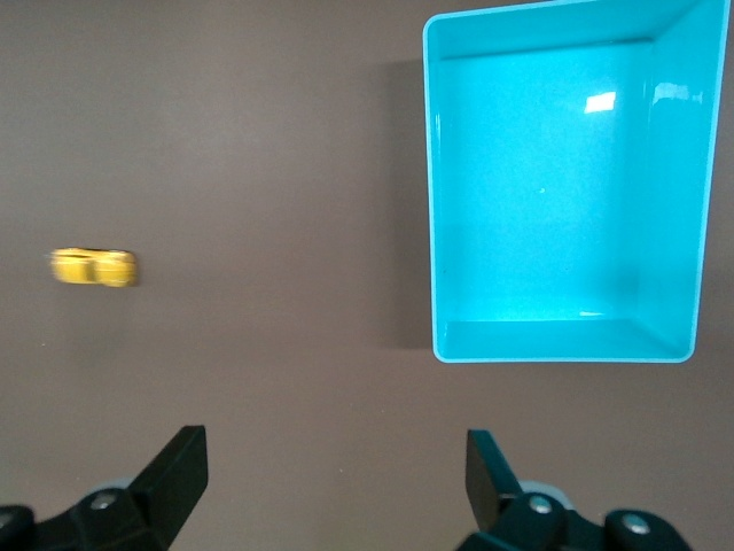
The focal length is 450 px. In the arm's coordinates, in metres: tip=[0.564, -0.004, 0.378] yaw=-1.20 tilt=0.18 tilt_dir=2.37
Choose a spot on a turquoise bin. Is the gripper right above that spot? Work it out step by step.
Turquoise bin: pixel (571, 111)
Spot straight below the gripper: (409, 267)
Gap right in the image ≈ 0.172 m
Gap up in the image ≈ 0.171 m
Image right, in the arm's axes = (cos(yaw), sin(yaw)) = (cos(-1.20), sin(-1.20)) = (0.362, -0.932)
Image up, in the arm's axes = (-sin(yaw), cos(yaw)) = (0.932, 0.362)
Move = gap right × image right + gap up × image up = 0.172 × (0.362, -0.932) + 0.171 × (0.932, 0.362) = (0.222, -0.098) m
Goal = tip + move = (0.564, -0.004) + (0.222, -0.098) = (0.786, -0.102) m
Distance to move = √(0.222² + (-0.098)²) = 0.243 m
Lined up (within 0.02 m)? 0.243 ≥ 0.02, so no
